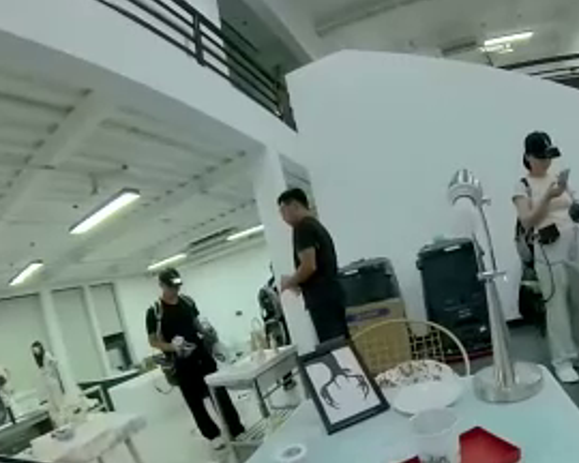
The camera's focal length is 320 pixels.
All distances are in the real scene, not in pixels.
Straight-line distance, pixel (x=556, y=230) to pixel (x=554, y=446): 1.68 m.
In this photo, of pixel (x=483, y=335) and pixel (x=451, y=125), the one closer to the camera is pixel (x=483, y=335).
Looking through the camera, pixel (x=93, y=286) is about 5.78 m away.
